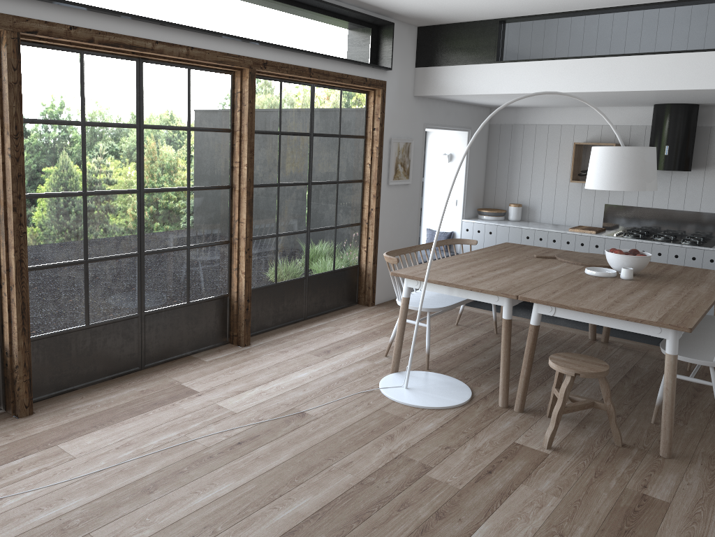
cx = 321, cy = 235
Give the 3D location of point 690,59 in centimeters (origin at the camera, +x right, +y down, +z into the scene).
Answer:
(289, -138, 485)

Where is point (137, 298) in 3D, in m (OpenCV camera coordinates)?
(-1.28, 0.43, 4.28)

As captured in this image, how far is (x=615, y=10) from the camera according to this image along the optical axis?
5230 mm

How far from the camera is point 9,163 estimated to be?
337 centimetres

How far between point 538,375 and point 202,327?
2.56 meters

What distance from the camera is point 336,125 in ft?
18.9

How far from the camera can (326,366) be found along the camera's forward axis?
4.57 metres

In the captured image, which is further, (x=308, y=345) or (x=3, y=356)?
(x=308, y=345)

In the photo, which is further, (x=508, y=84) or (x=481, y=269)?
(x=508, y=84)

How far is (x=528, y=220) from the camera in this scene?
772 centimetres

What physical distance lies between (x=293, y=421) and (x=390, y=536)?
45.5 inches

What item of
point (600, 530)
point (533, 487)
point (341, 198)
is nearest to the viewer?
point (600, 530)

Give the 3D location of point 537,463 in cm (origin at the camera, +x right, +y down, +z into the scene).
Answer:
(115, 121, 327)

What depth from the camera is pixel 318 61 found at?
521 cm

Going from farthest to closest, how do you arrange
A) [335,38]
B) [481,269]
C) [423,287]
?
1. [335,38]
2. [481,269]
3. [423,287]

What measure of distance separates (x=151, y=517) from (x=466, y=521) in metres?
1.39

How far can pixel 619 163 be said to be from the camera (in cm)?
405

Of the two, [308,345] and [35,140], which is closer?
[35,140]

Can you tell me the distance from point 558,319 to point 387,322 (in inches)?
82.2

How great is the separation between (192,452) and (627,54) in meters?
4.57

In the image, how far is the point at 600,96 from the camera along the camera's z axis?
572cm

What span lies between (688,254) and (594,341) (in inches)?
64.6

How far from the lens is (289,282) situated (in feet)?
18.0
